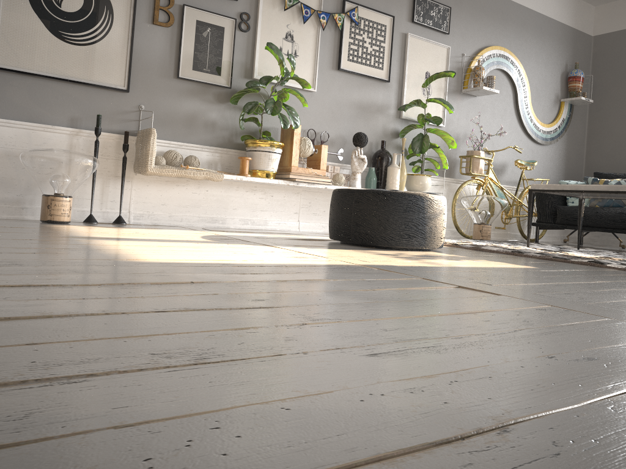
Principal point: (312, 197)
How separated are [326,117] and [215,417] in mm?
4145

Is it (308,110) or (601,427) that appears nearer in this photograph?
(601,427)

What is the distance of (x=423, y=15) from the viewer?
5156 millimetres

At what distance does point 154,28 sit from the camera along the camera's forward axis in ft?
12.3

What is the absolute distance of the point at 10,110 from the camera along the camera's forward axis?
3.28m

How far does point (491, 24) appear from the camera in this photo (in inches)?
226

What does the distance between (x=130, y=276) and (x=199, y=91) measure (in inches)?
109

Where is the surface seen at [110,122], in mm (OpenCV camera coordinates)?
(-1347, -502, 3607)

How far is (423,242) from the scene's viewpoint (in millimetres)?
3116

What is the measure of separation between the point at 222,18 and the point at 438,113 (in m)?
2.36

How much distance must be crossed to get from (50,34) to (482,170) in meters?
3.93

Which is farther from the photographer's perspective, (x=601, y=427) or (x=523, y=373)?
(x=523, y=373)

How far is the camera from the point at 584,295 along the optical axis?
1.70 meters

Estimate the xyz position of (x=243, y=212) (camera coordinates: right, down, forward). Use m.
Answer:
(-0.54, 0.11, 4.17)

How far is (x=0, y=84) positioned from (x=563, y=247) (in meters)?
4.36

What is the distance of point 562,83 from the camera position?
6.51 meters

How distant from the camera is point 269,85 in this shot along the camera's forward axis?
4.27 meters

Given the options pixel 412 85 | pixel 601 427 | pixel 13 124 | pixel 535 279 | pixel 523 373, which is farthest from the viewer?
pixel 412 85

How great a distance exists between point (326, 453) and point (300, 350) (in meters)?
0.34

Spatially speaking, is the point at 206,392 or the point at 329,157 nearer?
the point at 206,392

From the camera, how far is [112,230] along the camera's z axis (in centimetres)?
295

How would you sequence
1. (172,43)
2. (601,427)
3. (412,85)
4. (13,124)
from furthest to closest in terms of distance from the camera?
(412,85), (172,43), (13,124), (601,427)

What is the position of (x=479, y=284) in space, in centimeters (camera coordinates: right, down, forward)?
(55, 29, 180)
